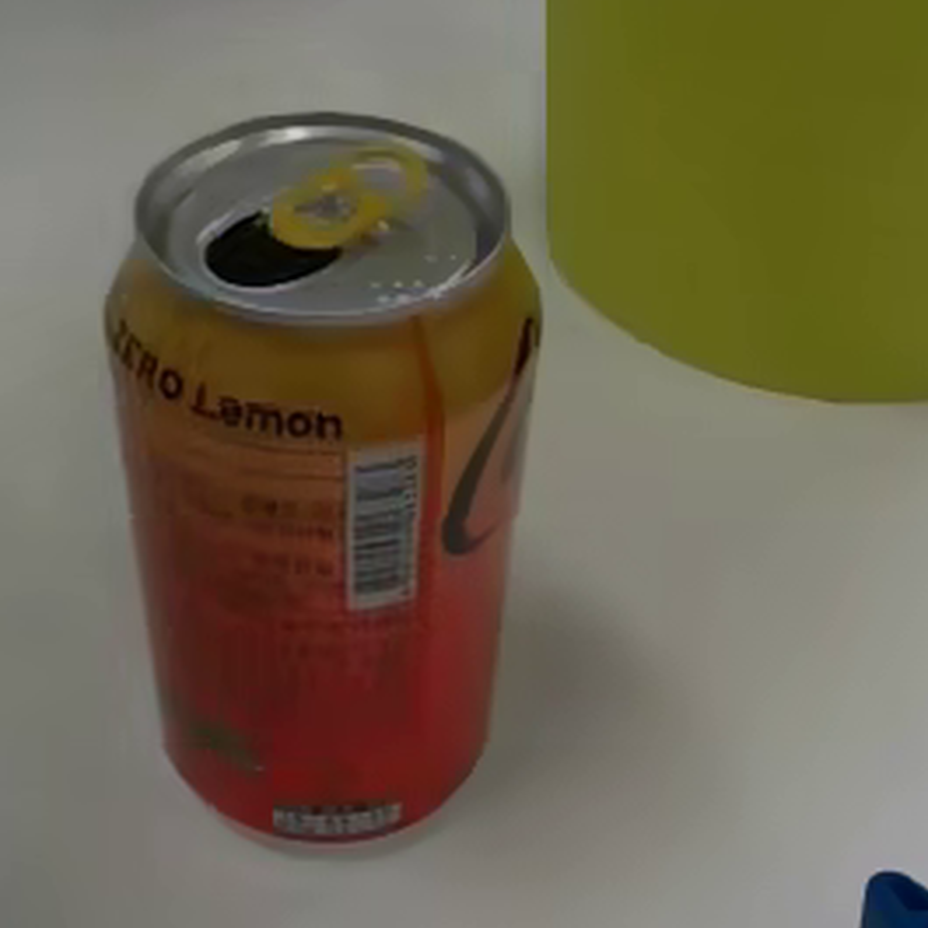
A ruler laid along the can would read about 13.1 cm.
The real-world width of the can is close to 6.2 cm.
